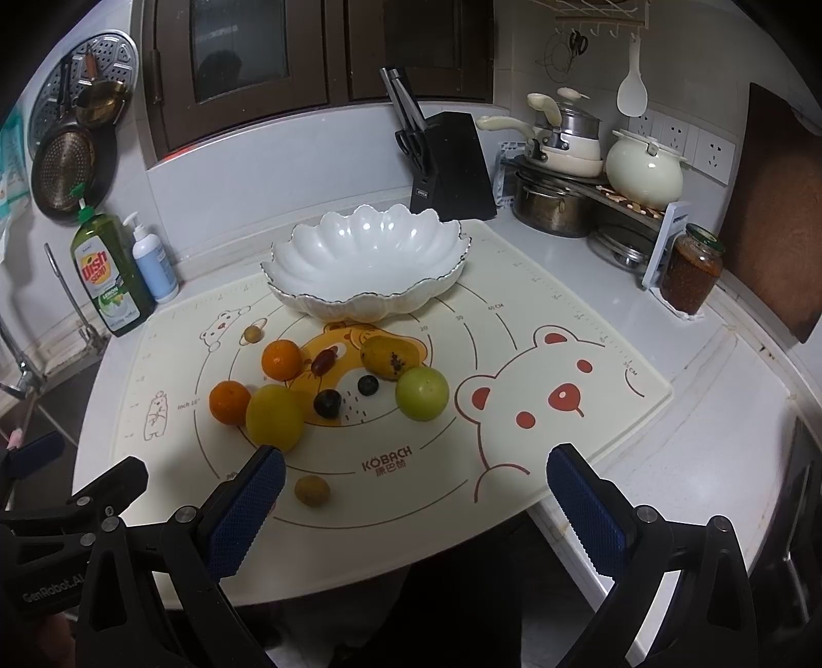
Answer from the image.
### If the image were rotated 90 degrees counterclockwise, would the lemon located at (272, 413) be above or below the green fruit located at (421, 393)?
below

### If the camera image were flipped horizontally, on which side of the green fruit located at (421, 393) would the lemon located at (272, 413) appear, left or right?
right

